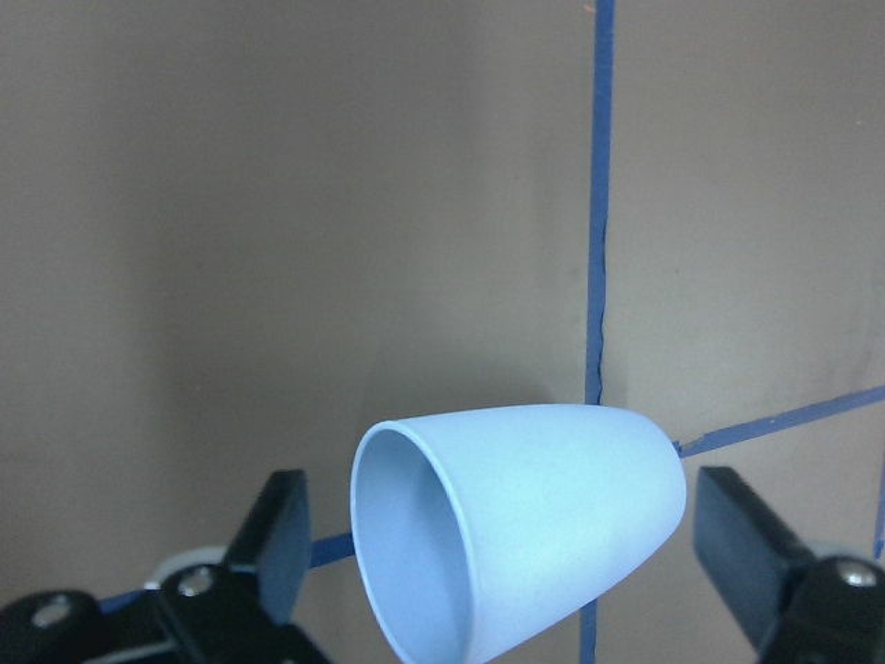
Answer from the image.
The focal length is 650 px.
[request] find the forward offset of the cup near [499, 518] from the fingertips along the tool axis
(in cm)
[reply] 1.5
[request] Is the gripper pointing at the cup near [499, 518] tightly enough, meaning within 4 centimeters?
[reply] Yes
